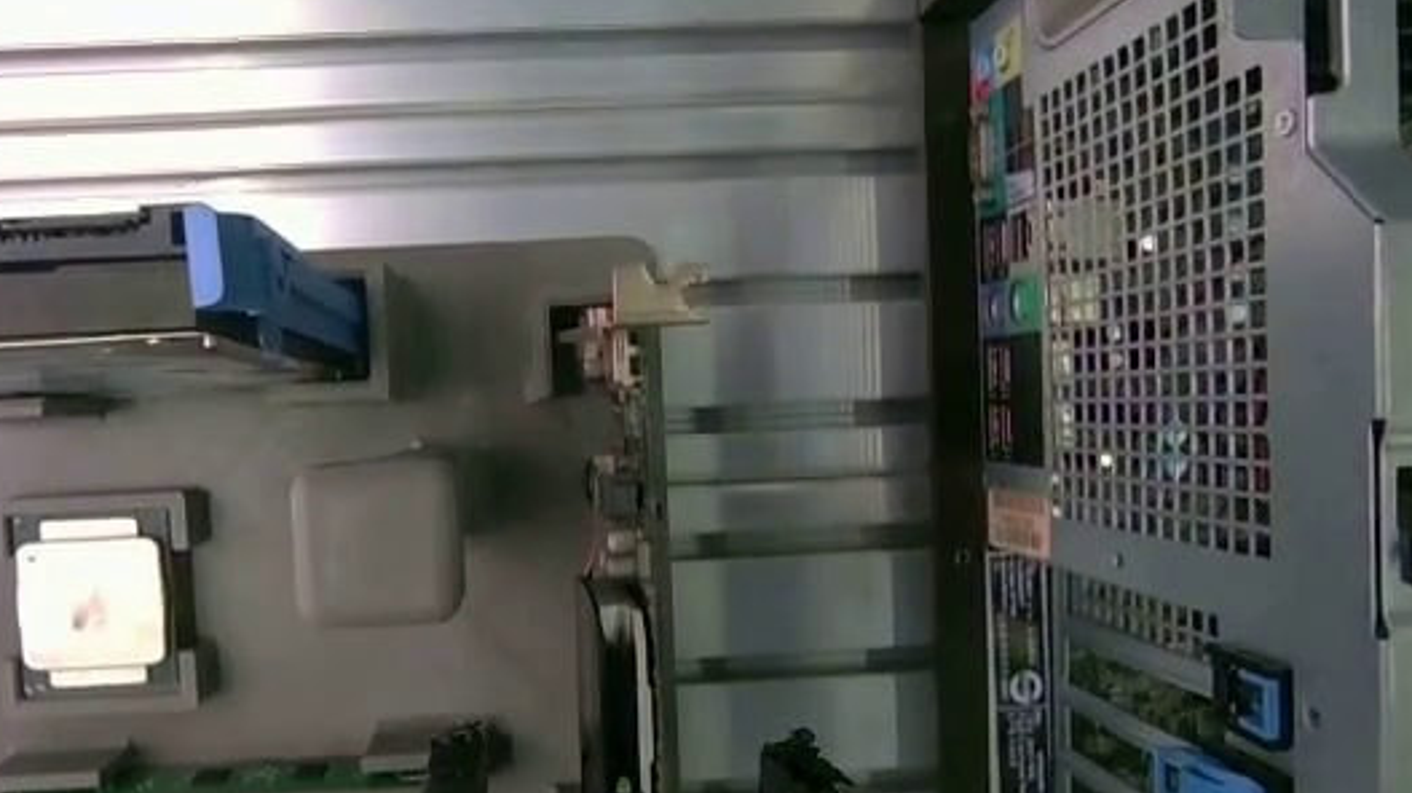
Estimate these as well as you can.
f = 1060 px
Prompt: With the gripper opened to 2 cm, will the square silver processor chip located at (89, 593) fit between the fingers? Return a boolean.
Response: False

